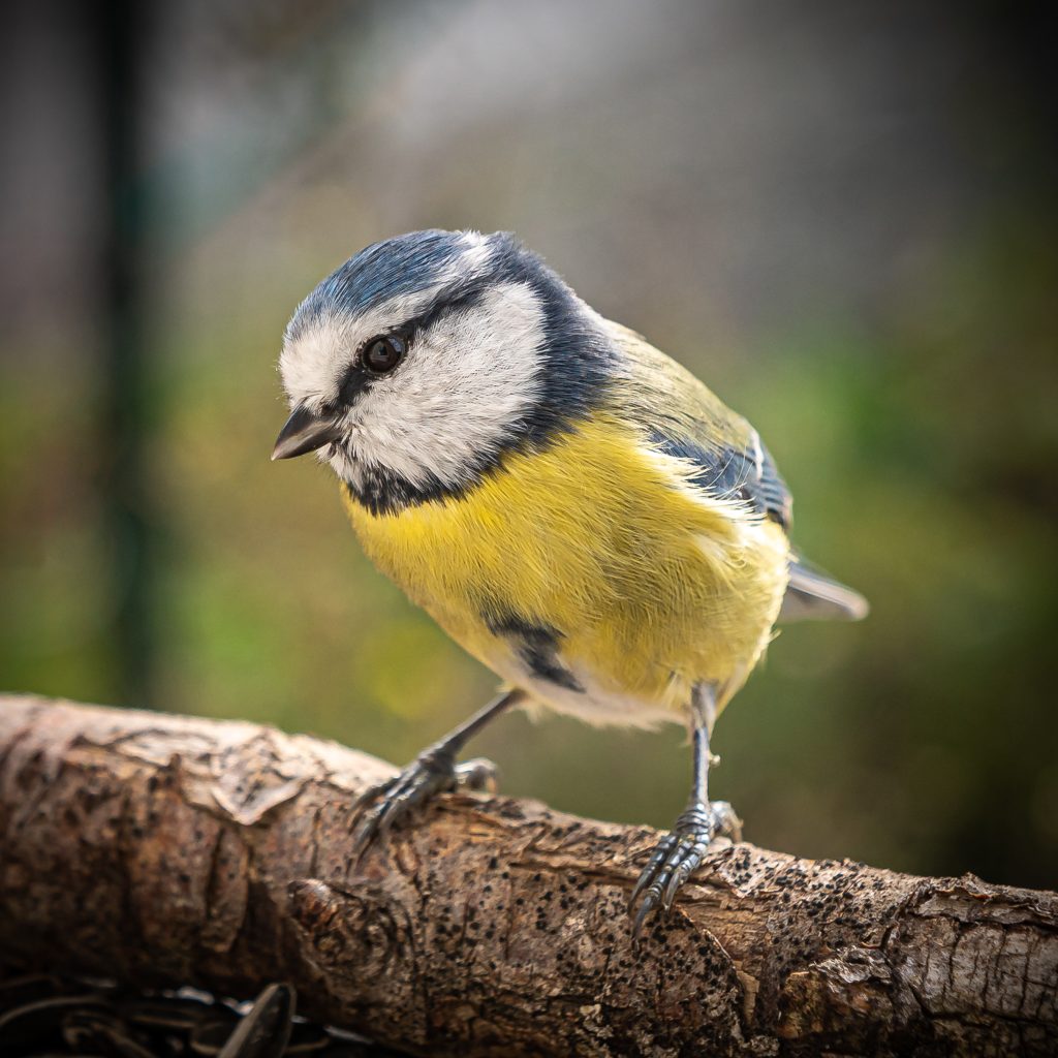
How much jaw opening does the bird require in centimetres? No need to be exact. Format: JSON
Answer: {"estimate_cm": 6}
